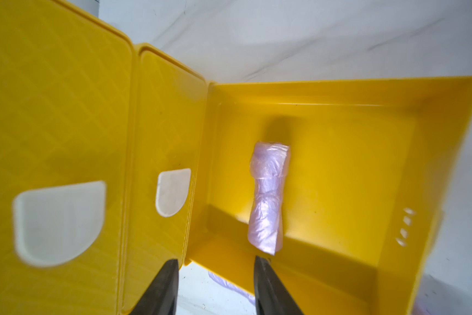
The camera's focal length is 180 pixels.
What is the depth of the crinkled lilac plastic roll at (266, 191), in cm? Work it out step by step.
Physical size ≈ 10.4 cm
Edges: (262, 250), (271, 143)
Size in pixels = √((271 − 262)² + (250 − 143)²) = 107 px
Distance = focal length × physical size ÷ size in pixels = 180 × 10.4 ÷ 107 = 17.5 cm
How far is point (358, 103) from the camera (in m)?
0.169
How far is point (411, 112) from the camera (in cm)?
15.5
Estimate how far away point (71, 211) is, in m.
0.090
